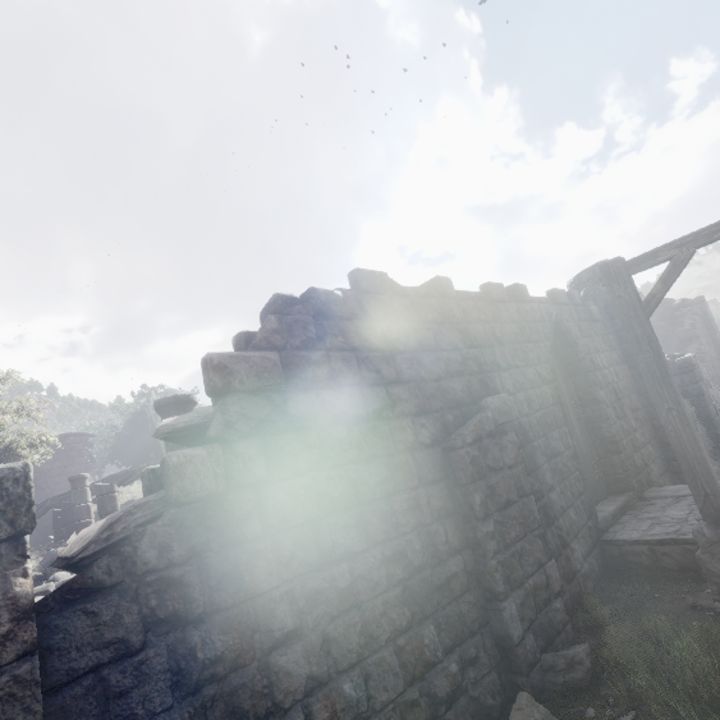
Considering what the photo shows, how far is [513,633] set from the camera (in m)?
4.56

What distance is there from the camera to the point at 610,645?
4.96 metres

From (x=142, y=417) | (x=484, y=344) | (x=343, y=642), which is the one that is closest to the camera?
(x=343, y=642)

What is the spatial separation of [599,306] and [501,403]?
739 cm

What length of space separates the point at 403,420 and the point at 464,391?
54.0 inches

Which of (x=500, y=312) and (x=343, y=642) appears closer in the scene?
(x=343, y=642)

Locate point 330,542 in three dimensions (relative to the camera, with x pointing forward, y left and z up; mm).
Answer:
(3786, 269, -1689)

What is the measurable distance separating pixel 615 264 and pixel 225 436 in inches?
215

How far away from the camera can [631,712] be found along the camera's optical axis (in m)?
4.06

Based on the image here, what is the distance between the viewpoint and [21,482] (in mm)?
2294

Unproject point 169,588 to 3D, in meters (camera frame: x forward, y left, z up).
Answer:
(2.88, 1.33, -1.60)

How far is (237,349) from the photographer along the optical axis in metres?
4.57

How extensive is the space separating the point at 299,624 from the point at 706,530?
16.2ft

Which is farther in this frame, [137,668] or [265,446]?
[265,446]

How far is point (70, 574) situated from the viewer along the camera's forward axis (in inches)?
461

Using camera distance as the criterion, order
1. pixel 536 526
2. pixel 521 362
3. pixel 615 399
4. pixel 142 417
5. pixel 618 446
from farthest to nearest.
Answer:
pixel 142 417, pixel 615 399, pixel 618 446, pixel 521 362, pixel 536 526

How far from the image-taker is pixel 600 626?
18.2 ft

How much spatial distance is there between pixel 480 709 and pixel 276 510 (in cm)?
313

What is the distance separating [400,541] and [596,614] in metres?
3.65

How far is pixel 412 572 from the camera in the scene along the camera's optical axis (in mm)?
4273

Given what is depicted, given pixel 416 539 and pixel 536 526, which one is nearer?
pixel 416 539

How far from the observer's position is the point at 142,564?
111 inches

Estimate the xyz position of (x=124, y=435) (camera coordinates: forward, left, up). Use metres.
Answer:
(33.72, 19.22, -6.18)
